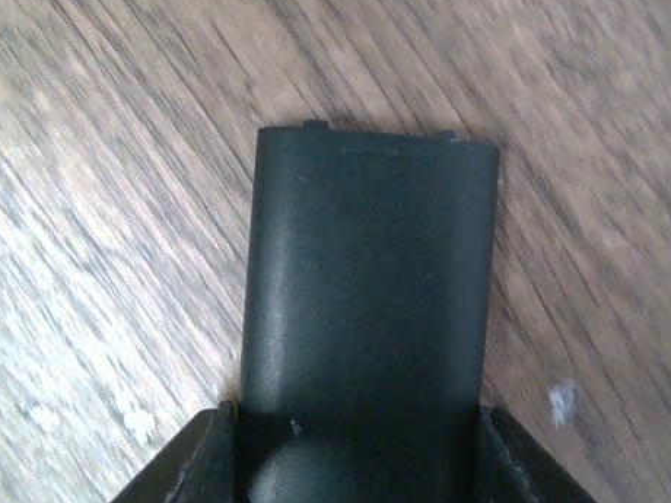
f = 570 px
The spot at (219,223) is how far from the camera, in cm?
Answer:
About 9.8 centimetres.
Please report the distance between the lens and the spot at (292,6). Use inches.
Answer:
It's about 3.7 inches away.
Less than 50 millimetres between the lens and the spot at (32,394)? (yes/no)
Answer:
No.
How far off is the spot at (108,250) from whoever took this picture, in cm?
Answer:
Maybe 10.0 centimetres.
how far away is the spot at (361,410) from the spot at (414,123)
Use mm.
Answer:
Close to 47 millimetres.
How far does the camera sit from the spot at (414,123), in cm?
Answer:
Close to 9.3 centimetres.
